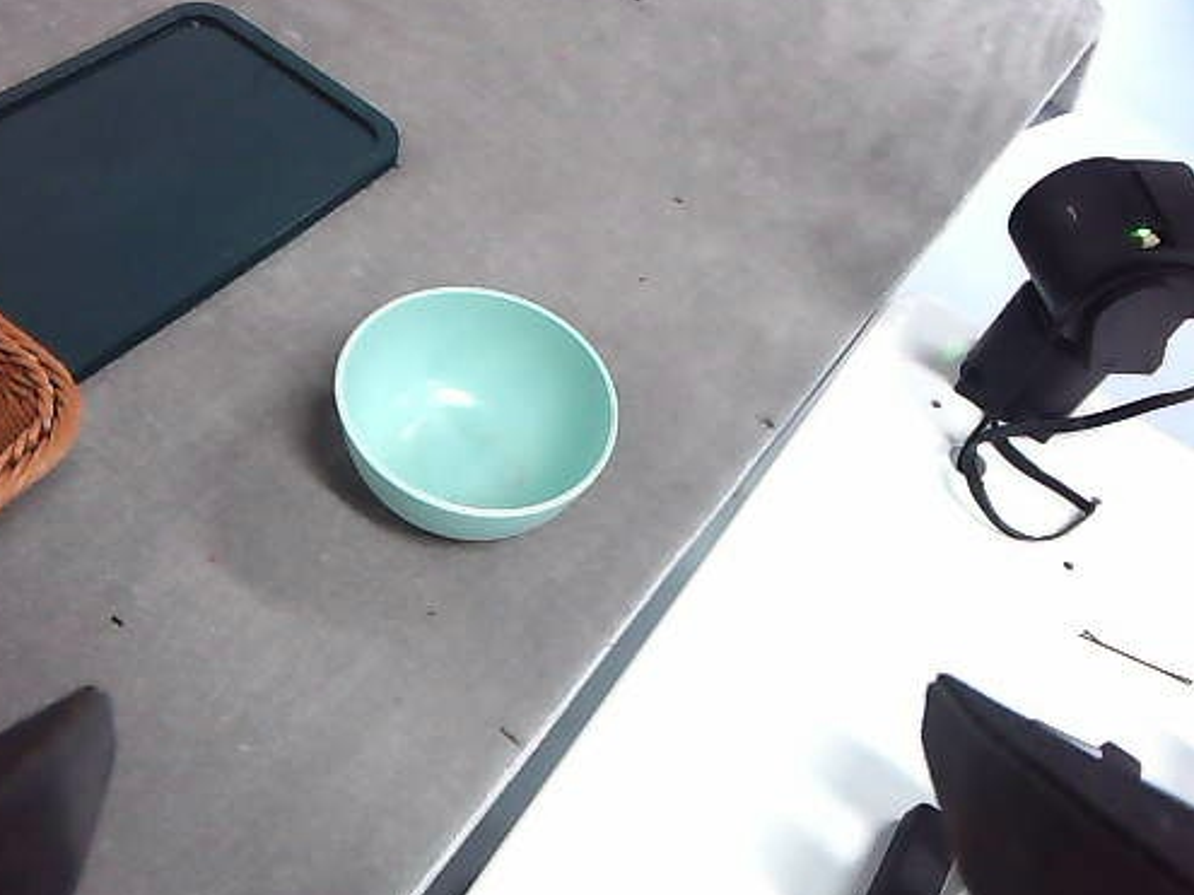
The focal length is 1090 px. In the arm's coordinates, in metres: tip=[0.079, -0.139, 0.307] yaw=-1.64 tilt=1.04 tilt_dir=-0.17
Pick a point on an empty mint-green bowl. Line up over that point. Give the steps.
Empty mint-green bowl: at (478, 411)
Going straight down, the gripper lands: below the picture
Gap right in the picture ≈ 0.025 m
Gap up in the picture ≈ 0.281 m
Picture right, in the arm's axes = (cos(yaw), sin(yaw)) = (cos(-1.64), sin(-1.64)) = (-0.069, -0.998)
Picture up, in the arm's axes = (-sin(yaw), cos(yaw)) = (0.998, -0.069)
Move = gap right × picture right + gap up × picture up = 0.025 × (-0.069, -0.998) + 0.281 × (0.998, -0.069) = (0.279, -0.044) m
Target = tip + move = (0.079, -0.139) + (0.279, -0.044) = (0.358, -0.183) m
Distance to move = √(0.279² + (-0.044)²) = 0.282 m
Lined up before moving (within 0.02 m)? 0.282 ≥ 0.02, so no
